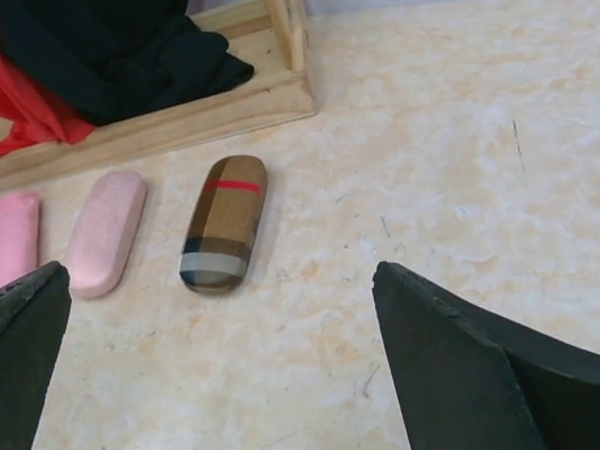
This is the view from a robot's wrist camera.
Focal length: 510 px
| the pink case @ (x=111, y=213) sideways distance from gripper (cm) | 12.8 left |
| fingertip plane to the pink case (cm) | 25.7 |
